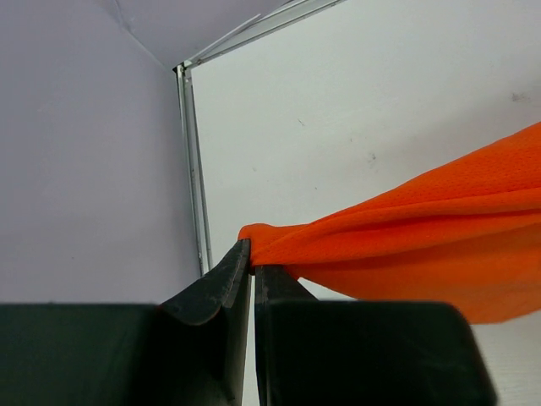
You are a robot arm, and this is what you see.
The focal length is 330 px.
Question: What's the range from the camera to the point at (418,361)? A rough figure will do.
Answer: roughly 3 cm

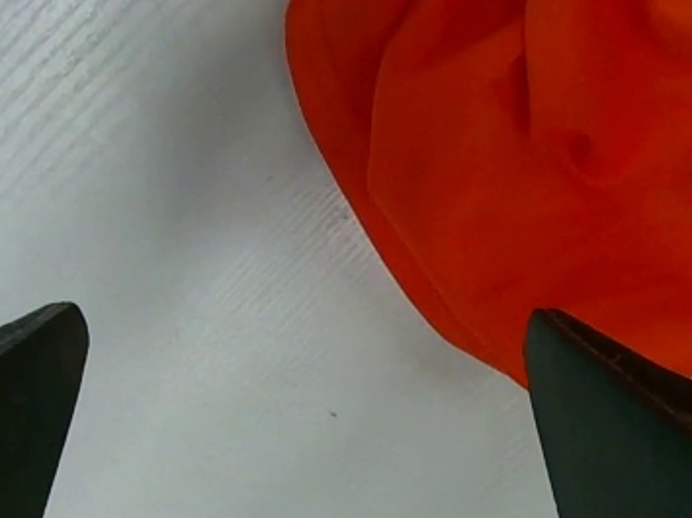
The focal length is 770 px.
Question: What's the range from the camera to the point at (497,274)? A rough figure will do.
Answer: roughly 21 cm

